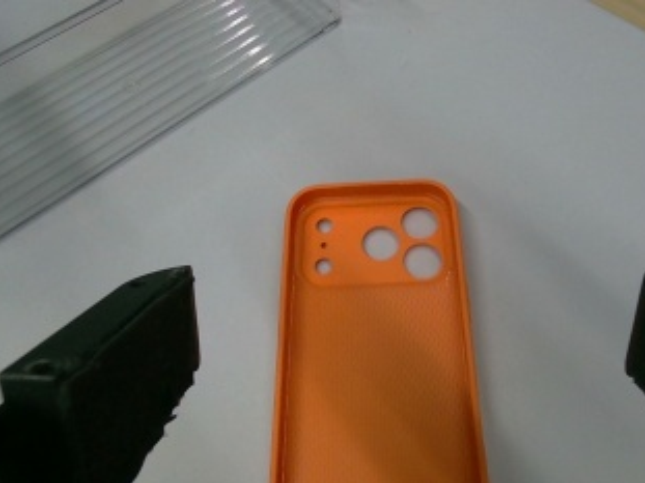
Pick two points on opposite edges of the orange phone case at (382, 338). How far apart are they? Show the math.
True span ≈ 7.9 cm
Opposite edges: (281, 338), (471, 338)
Span in pixels = 471 - 281 = 190 px
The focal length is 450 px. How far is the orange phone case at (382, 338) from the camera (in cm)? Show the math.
Depth = focal length · true span / span in pixels = 450 · 7.9 / 190 = 18.7 cm
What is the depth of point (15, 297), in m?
0.21
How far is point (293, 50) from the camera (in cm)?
27.3
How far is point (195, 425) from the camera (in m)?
0.18
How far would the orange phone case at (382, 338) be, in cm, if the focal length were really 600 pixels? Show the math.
Depth = focal length · true span / span in pixels = 600 · 7.9 / 190 = 24.9 cm
